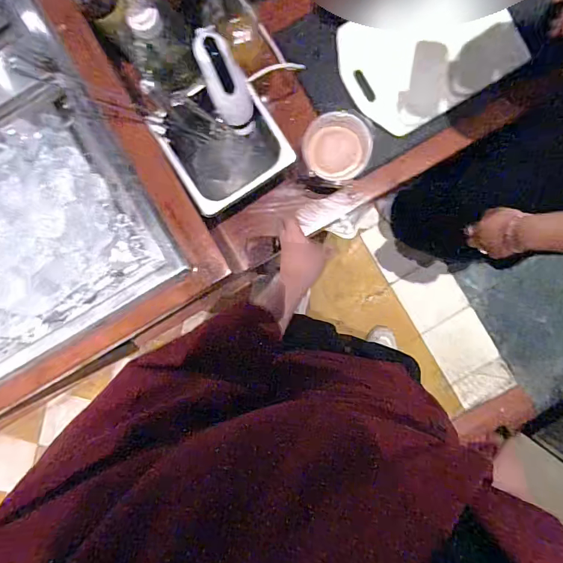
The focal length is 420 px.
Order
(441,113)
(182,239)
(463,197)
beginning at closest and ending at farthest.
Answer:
1. (182,239)
2. (441,113)
3. (463,197)

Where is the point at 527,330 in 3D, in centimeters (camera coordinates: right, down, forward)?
(85.0, 16.9, 145.7)

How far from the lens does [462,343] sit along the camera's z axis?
58.43 inches

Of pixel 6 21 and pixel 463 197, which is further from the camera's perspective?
pixel 463 197

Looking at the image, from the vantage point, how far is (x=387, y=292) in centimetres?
145.3

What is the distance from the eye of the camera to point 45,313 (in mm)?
651

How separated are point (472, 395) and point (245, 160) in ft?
4.021

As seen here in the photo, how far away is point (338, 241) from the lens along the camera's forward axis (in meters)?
1.438

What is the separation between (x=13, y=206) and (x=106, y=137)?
0.578 feet

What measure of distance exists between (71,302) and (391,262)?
41.86 inches

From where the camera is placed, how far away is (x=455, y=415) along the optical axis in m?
1.472

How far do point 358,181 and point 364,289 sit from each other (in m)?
0.746

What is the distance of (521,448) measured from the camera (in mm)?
1299

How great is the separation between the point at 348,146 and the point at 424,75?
242mm

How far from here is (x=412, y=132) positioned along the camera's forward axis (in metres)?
0.736

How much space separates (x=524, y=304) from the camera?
1444 millimetres

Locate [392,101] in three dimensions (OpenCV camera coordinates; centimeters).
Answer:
(19.4, -31.4, 73.9)

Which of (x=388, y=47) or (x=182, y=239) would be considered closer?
(x=182, y=239)

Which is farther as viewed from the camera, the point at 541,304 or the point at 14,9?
the point at 541,304

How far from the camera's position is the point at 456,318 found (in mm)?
1473

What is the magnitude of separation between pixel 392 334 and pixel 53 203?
1.133 m

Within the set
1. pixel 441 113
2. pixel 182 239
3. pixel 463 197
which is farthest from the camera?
pixel 463 197

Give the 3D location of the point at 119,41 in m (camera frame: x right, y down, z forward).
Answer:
(-0.230, -0.341, 0.600)
